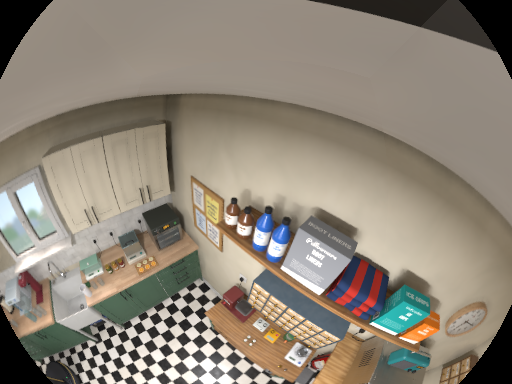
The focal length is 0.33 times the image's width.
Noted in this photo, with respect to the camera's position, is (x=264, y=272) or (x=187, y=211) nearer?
(x=264, y=272)

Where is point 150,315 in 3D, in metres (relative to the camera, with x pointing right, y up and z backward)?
(-1.459, -1.708, -1.558)

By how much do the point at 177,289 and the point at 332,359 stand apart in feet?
6.646

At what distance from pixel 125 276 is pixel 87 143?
4.296ft

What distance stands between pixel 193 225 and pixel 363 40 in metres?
1.885

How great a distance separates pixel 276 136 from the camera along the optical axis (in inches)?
28.77

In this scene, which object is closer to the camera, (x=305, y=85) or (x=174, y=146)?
(x=305, y=85)

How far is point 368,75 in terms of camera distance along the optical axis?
0.024 m

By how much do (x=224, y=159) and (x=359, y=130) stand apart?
2.531 feet

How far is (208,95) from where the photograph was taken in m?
0.932

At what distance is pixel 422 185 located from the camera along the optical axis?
38.2 cm

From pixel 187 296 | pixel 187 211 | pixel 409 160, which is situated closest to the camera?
pixel 409 160

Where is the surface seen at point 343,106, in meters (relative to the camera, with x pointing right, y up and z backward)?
(0.074, 0.072, -0.116)

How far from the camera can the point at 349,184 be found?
582 mm

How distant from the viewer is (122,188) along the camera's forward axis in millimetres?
1112

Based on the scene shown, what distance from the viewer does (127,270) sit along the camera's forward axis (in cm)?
127.1

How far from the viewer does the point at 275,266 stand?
25.58 inches

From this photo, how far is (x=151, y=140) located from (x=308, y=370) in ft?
10.243

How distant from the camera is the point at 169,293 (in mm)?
1760

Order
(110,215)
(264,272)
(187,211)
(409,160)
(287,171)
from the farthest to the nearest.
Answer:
(187,211) → (110,215) → (264,272) → (287,171) → (409,160)

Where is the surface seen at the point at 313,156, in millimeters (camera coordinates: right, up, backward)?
(234, 144, -648)

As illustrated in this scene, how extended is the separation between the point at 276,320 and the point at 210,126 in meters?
1.419

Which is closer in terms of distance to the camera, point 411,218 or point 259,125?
point 411,218
